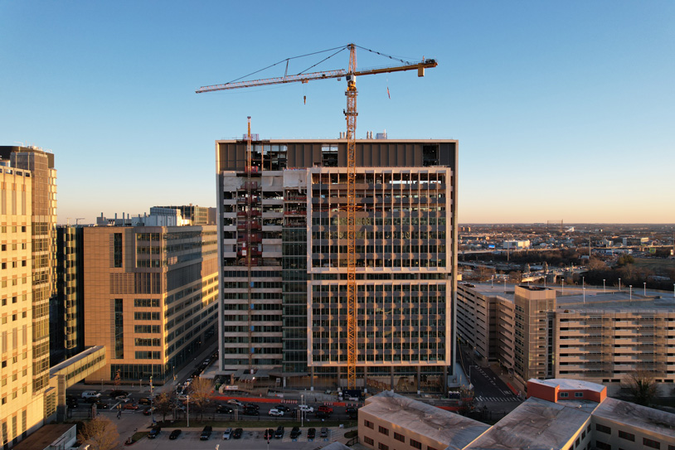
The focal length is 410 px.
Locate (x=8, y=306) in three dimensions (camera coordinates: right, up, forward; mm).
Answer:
(-47455, -11729, 59062)

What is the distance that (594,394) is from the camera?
216 feet

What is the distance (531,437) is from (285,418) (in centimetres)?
4345

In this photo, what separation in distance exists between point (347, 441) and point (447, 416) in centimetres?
1701

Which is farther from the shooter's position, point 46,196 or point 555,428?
point 46,196

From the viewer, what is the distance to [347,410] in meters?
77.8

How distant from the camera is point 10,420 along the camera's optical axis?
191 feet

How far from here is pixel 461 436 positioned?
2156 inches

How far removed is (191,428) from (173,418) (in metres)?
5.62

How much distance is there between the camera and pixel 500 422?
5800 cm

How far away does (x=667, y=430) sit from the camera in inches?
2164

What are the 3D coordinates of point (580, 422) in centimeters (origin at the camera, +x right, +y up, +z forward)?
(3422, -2775, 5753)

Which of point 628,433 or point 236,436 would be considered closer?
point 628,433

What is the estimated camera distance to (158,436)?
2724 inches

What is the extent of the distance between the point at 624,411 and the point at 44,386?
90936 millimetres

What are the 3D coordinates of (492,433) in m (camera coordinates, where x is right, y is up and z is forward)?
(20.37, -27.53, 53.91)

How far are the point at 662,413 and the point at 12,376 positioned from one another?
95433 mm

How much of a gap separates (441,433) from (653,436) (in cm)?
2790

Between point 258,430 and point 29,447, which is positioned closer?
point 29,447

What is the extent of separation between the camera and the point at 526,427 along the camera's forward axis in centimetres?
5588

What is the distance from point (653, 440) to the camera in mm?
54688
